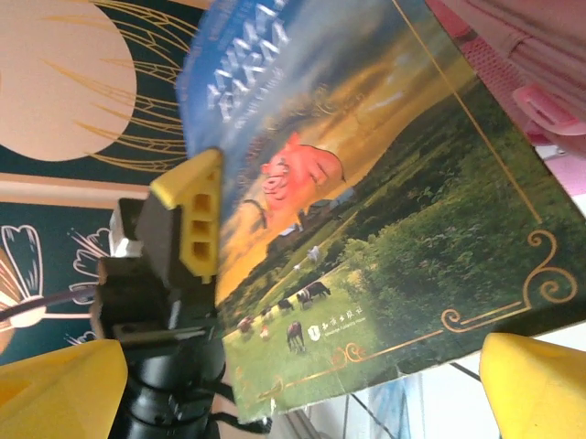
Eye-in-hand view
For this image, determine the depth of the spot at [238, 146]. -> About 0.173 meters.
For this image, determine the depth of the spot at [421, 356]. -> About 0.103 meters.
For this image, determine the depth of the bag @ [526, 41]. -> About 0.161 meters.
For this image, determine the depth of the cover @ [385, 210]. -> About 0.114 meters.
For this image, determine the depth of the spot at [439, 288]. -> About 0.100 meters.
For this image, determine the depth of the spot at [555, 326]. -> About 0.081 meters.
